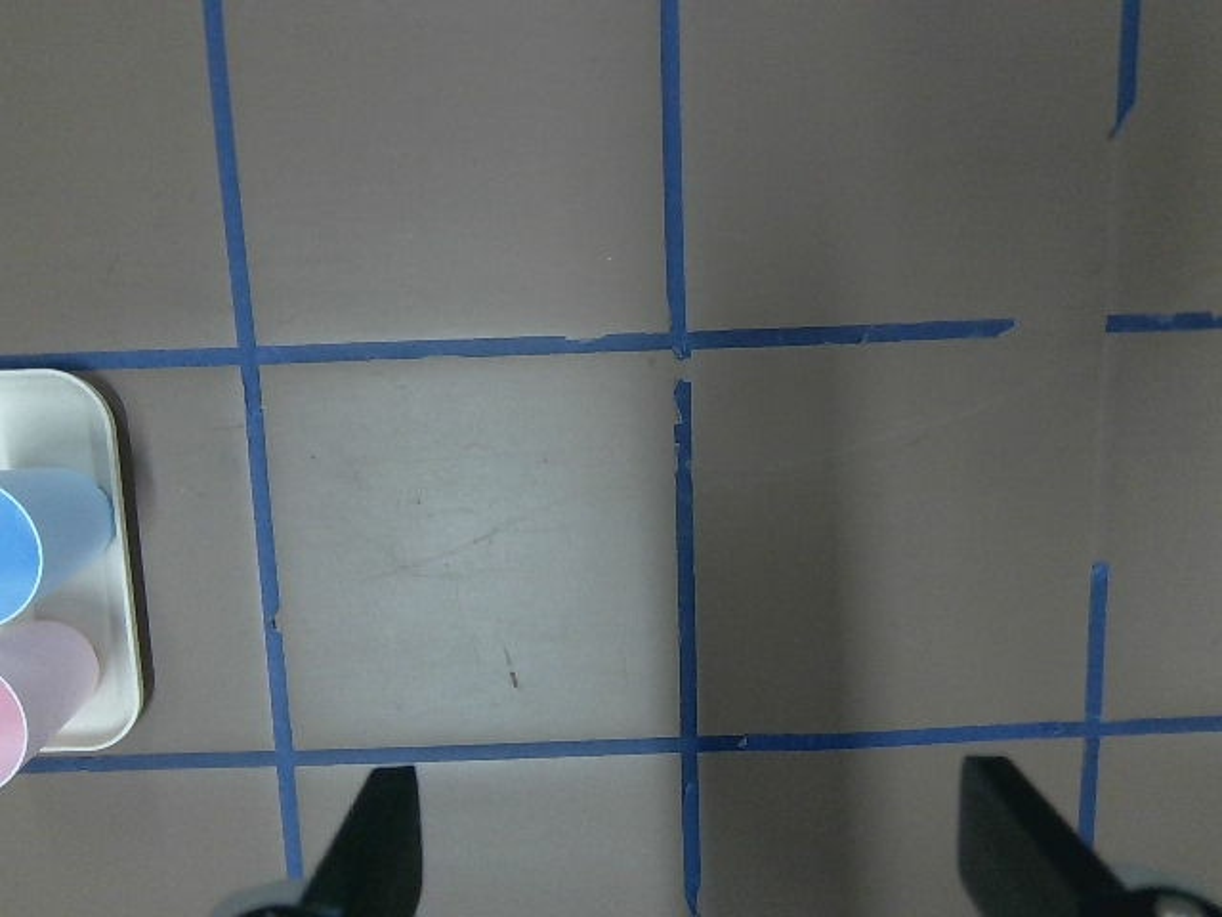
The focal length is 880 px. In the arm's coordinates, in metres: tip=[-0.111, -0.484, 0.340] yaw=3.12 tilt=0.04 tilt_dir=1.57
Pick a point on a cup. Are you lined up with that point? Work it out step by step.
Cup: at (58, 520)
Going straight down, the gripper lands at: (637, 471)
Offset right in the picture: about -0.305 m
Offset up in the picture: about -0.017 m
Picture right, in the arm's axes = (cos(yaw), sin(yaw)) = (cos(3.12), sin(3.12)) = (-1.000, 0.022)
Picture up, in the arm's axes = (-sin(yaw), cos(yaw)) = (-0.022, -1.000)
Move = offset right * picture right + offset up * picture up = -0.305 * (-1.000, 0.022) + (-0.017) * (-0.022, -1.000) = (0.305, 0.010) m
Target = tip + move = (-0.111, -0.484) + (0.305, 0.010) = (0.194, -0.474) m
Length of the move = sqrt(0.305^2 + 0.010^2) = 0.305 m
Lined up (within 0.02 m)? 0.305 >= 0.02, so no
